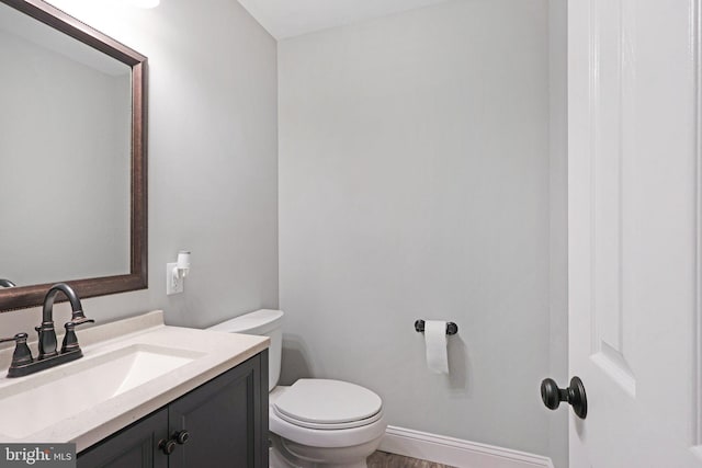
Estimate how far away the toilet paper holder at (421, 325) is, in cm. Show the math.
Endpoints: (413, 325), (458, 329)
True size ≈ 23.3 cm
Size in the image = √((458 − 413)² + (329 − 325)²) = 45 px
Focal length ≈ 370 px
Depth = focal length × true size ÷ size in the image = 370 × 23.3 ÷ 45 = 191.6 cm
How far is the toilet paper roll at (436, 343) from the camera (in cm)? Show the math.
Endpoints: (435, 320), (437, 373)
True size ≈ 26.8 cm
Size in the image = √((437 − 435)² + (373 − 320)²) = 53 px
Depth = focal length × true size ÷ size in the image = 370 × 26.8 ÷ 53 = 187.1 cm
